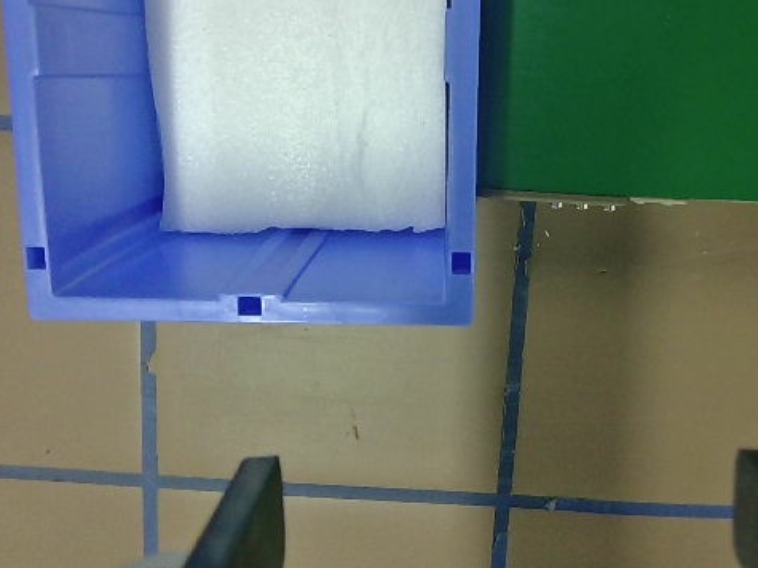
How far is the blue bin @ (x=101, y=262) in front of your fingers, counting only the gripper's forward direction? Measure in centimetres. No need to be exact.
21

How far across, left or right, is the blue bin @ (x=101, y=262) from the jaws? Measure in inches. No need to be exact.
7 to the left

